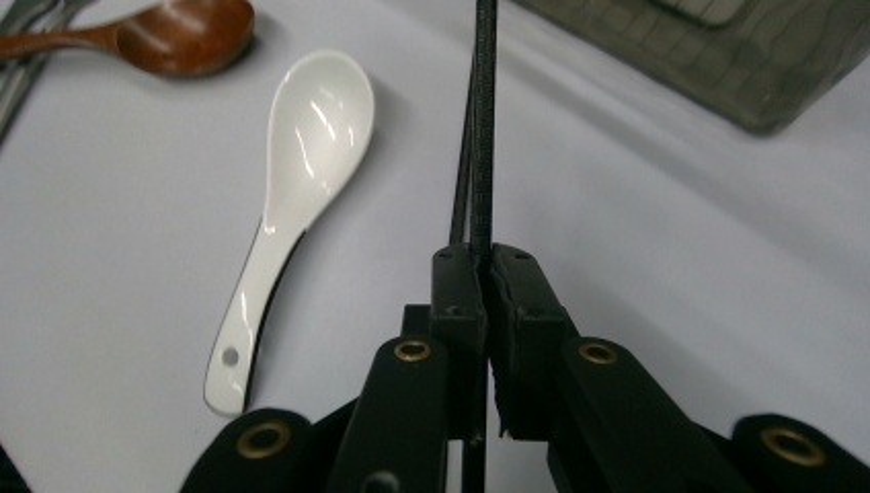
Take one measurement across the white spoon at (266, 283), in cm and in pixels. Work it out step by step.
Physical span ≈ 13.4 cm
Edge pixels: (224, 412), (343, 54)
Span in the image = √((343 - 224)² + (412 - 54)²) = 377 px
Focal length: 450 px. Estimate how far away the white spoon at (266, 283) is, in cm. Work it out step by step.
Depth = focal length · physical span / span in the image = 450 · 13.4 / 377 = 16.0 cm
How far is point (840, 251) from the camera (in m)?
0.14
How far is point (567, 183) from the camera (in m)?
0.16
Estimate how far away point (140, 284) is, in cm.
17.1
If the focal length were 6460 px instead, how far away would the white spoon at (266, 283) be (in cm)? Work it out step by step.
Depth = focal length · physical span / span in the image = 6460 · 13.4 / 377 = 229.6 cm
